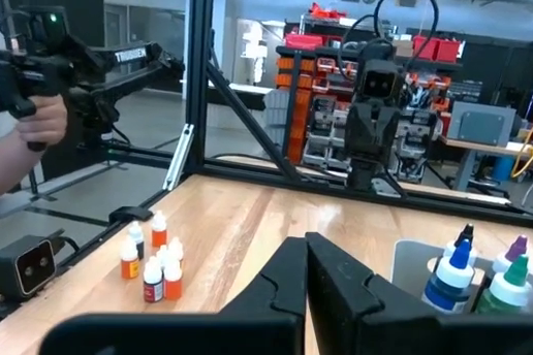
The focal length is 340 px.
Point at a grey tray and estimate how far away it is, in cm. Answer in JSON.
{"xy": [413, 252], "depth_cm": 36.5}
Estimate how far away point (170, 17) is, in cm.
443.3
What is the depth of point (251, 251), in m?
0.47
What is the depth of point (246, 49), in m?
4.60
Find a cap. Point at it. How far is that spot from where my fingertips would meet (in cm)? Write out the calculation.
Where the fingertips would meet: at (305, 244), depth ≈ 10.9 cm
Cap: at (520, 246), depth ≈ 30.1 cm
Ahead = object depth − fingertip depth = 30.1 − 10.9 = 19.2 cm
Right of the fingertips ≈ 21.3 cm
Down from the fingertips ≈ 3.5 cm
Total distance = √(ahead² + right² + down²) = √(19.2² + 21.3² + 3.5²) = 28.9 cm
